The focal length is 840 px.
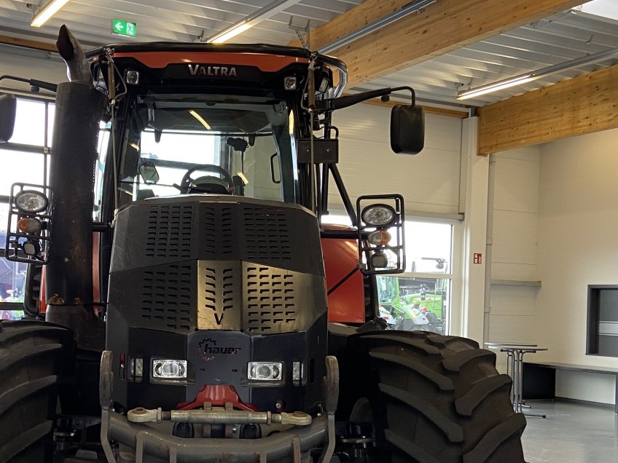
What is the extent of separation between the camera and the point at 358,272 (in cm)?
486

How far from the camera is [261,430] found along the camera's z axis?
289 cm

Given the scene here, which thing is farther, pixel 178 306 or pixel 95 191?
pixel 95 191

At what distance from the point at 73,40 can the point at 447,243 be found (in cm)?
1247

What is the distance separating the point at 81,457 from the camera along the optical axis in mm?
3154

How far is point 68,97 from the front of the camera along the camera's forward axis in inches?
146

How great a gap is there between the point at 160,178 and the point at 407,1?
268 inches

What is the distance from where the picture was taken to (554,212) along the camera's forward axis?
16595 millimetres

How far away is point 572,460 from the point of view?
9.00 meters

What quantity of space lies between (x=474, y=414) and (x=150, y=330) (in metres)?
1.25

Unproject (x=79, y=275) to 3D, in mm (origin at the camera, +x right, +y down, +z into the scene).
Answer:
(-1043, 198, 3730)

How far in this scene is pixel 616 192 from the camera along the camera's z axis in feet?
50.5

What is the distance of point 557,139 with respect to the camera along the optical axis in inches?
612

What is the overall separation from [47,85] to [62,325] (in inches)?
49.9

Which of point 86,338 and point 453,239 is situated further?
point 453,239

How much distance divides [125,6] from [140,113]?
7.20 metres

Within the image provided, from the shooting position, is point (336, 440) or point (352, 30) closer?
point (336, 440)

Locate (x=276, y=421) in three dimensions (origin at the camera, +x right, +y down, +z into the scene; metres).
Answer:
(-0.11, 0.66, 2.87)

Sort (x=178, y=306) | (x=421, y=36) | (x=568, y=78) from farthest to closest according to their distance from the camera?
(x=568, y=78) → (x=421, y=36) → (x=178, y=306)

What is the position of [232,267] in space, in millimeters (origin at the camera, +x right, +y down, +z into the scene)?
(-281, 133, 3086)

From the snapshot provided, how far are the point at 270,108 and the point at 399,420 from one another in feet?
5.32

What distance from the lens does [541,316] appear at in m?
16.7

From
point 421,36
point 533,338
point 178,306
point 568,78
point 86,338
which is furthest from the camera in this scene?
point 533,338
